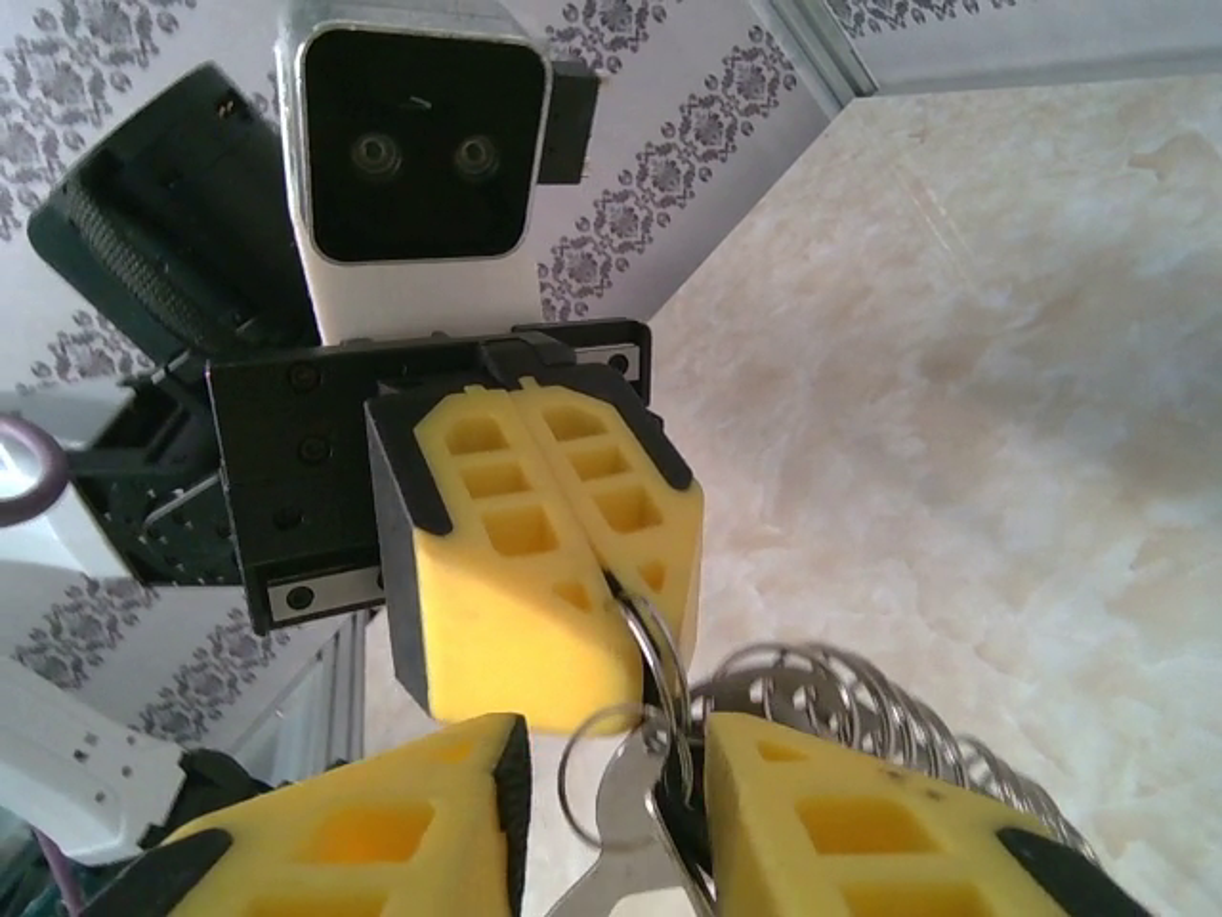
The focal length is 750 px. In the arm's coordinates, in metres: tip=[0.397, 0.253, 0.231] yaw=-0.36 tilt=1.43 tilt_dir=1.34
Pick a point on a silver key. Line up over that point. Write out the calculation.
Silver key: pixel (625, 816)
Spot straight below the gripper: (693, 799)
Gap right in the picture ≈ -0.013 m
Gap up in the picture ≈ 0.003 m
Picture right, in the arm's axes = (cos(yaw), sin(yaw)) = (cos(-0.36), sin(-0.36)) = (0.936, -0.352)
Picture up, in the arm's axes = (-sin(yaw), cos(yaw)) = (0.352, 0.936)
Move = gap right · picture right + gap up · picture up = -0.013 · (0.936, -0.352) + 0.003 · (0.352, 0.936) = (-0.011, 0.007) m
New position = tip + move = (0.397, 0.253) + (-0.011, 0.007) = (0.386, 0.260) m
Distance to move = √((-0.011)² + 0.007²) = 0.013 m
Lined up before the move (within 0.02 m)? 0.013 < 0.02, so yes
